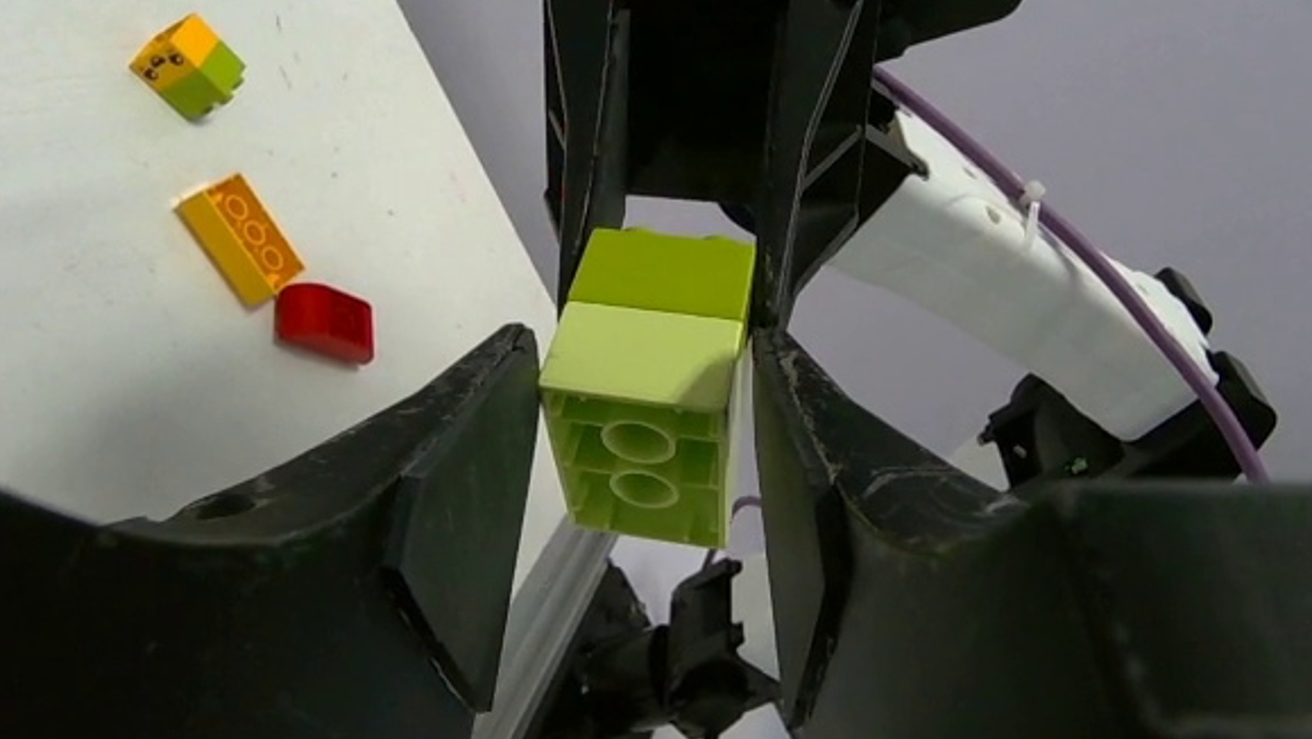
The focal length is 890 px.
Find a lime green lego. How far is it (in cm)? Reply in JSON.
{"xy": [635, 268], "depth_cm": 16.3}
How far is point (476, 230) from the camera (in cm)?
71.9
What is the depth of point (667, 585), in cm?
77.7
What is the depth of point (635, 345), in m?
0.15
